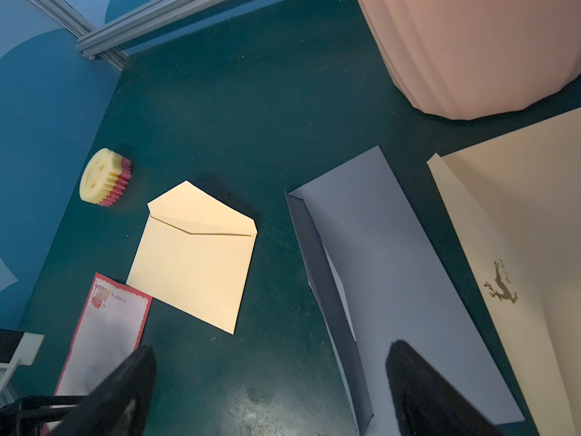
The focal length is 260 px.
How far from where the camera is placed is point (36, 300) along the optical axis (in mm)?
505

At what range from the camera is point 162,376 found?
0.320 metres

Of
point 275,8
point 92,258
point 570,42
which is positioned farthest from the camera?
point 92,258

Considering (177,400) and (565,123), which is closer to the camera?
(565,123)

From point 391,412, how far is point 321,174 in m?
0.245

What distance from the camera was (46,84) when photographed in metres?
0.518

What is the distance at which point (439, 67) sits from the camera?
203 mm

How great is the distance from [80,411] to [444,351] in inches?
9.24

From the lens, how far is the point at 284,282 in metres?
0.287

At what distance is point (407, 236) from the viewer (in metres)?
0.250

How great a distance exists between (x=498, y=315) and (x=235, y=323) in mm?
234

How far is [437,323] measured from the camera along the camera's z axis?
0.737 feet

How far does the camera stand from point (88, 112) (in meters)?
0.585

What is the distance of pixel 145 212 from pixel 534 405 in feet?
1.572

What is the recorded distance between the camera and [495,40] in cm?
16.7

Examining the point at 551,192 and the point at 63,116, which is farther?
the point at 63,116

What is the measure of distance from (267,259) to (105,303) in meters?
0.306

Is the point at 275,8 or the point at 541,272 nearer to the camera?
the point at 541,272

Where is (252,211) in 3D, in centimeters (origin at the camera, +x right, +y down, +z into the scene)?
(-5.0, -0.8, 33.1)

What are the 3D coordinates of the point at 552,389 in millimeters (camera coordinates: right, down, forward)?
(164, 102, 191)

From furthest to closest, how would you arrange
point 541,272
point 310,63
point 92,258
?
point 92,258 > point 310,63 > point 541,272

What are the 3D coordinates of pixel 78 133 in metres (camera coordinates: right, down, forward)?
(-0.507, -0.187, 0.571)

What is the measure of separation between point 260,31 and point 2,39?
53.0cm
